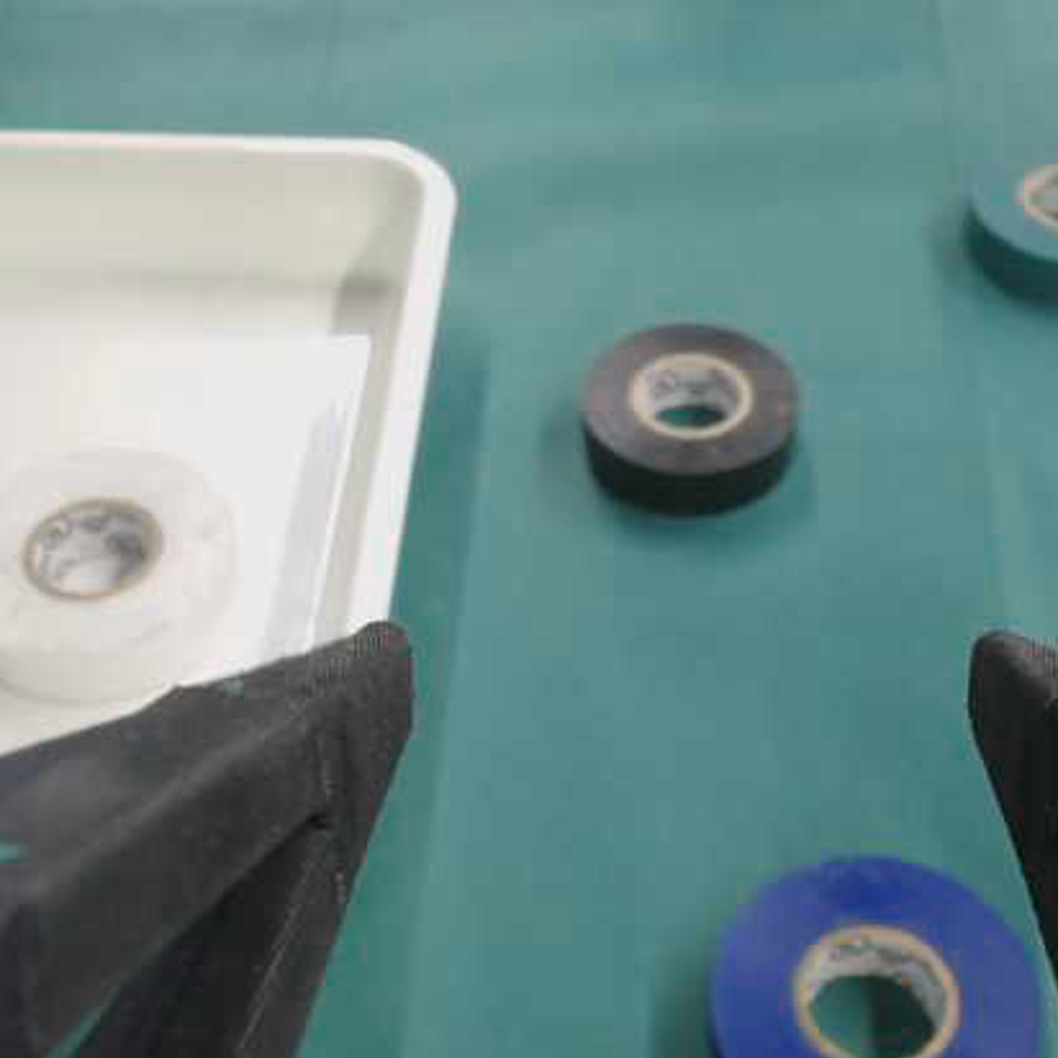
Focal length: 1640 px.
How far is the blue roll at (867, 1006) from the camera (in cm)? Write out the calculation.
Real size ≈ 7.4 cm
Opposite edges: (710, 1006), (1038, 1006)
Size in pixels = 1038 - 710 = 328 px
Depth = focal length × real size / size in pixels = 1640 × 7.4 / 328 = 37.0 cm
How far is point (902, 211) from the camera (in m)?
0.59
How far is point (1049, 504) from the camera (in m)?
0.50
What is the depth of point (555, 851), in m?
0.41
